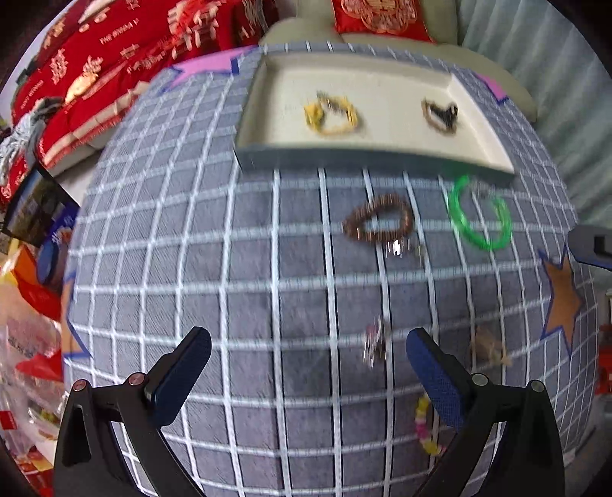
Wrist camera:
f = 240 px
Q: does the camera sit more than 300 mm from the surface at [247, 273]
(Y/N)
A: N
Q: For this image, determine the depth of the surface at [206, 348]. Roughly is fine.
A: 96 mm
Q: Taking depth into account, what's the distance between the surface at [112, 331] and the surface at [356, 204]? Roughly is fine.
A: 250 mm
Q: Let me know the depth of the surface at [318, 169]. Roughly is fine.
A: 198 mm
